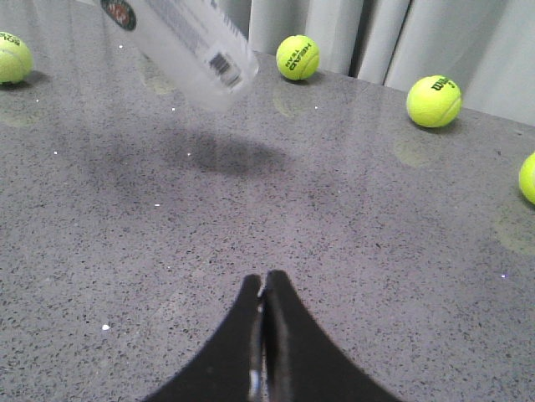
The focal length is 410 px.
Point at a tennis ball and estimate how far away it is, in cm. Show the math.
Pixel: (15, 54)
Endpoints: (16, 36), (16, 82)
Size in pixels = 82 − 36 = 46 px
Real size ≈ 5.9 cm
Depth = focal length × real size ÷ size in pixels = 410 × 5.9 ÷ 46 = 52.6 cm
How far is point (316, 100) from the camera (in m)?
0.600
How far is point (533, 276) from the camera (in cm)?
36.3
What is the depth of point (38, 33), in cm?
70.3
